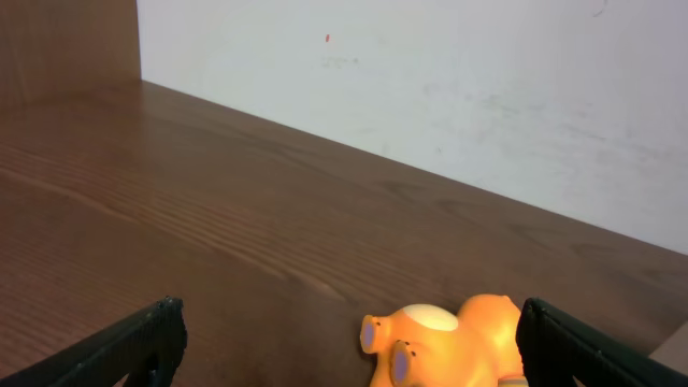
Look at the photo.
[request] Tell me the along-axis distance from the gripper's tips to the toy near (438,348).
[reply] 8.1 cm.
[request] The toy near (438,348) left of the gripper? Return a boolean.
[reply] False
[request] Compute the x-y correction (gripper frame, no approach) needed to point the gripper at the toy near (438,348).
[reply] Right: 5.8 cm, down: 10.9 cm.
